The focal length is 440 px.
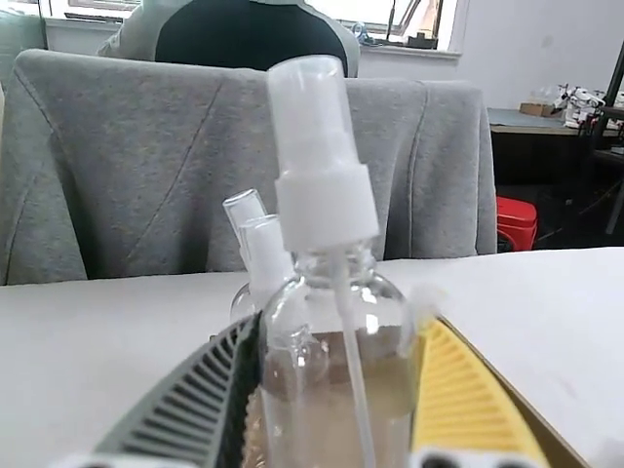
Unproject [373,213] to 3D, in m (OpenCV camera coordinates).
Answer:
(0.014, -0.005, 0.100)

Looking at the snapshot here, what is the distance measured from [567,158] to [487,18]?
832 mm

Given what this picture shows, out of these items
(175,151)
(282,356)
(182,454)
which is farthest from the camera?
(175,151)

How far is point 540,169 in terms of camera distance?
6.438 feet

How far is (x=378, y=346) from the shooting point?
0.102m

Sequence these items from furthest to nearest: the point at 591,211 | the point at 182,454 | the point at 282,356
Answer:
the point at 591,211, the point at 282,356, the point at 182,454

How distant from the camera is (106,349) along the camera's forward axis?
349 mm

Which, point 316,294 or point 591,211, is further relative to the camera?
point 591,211

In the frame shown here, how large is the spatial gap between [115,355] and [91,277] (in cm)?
19.4

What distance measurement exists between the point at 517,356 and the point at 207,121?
0.340 m

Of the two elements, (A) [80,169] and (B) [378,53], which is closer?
(A) [80,169]

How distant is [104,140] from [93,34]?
2.013 meters

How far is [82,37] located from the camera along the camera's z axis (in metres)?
2.052

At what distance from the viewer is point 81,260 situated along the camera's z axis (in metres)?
0.471

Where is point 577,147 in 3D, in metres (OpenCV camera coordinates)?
(1.128, -0.374, 1.883)

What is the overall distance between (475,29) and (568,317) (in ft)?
7.222

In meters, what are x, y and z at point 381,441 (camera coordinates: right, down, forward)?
(0.016, 0.049, 0.105)

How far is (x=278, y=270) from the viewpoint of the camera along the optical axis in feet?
0.598

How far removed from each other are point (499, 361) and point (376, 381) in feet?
0.953

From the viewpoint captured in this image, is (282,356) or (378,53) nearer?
(282,356)

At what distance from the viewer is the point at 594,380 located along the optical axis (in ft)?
1.089

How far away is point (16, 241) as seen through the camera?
0.448 metres

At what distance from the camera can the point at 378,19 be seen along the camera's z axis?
7.352ft
